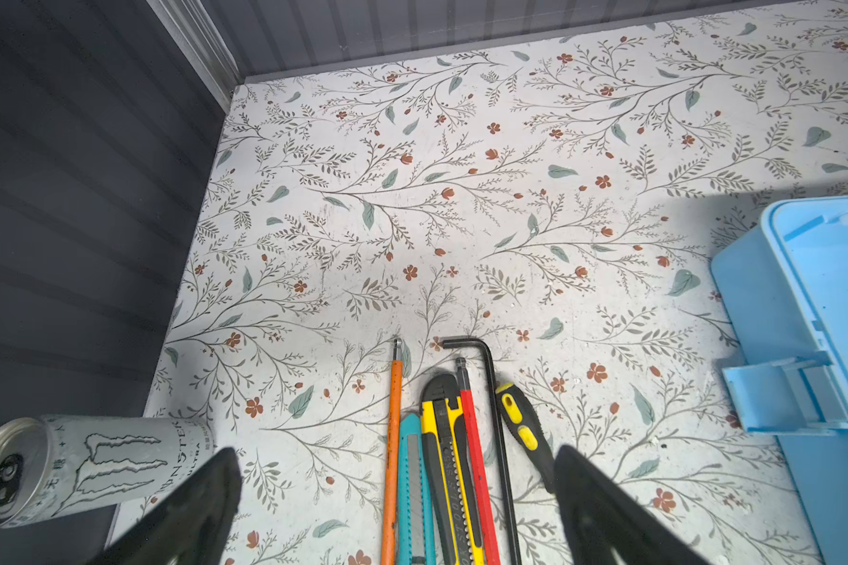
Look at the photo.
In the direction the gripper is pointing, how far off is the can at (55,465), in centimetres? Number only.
6.3
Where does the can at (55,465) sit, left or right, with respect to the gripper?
left
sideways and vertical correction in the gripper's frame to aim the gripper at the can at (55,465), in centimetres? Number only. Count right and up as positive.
-19.7, -8.5
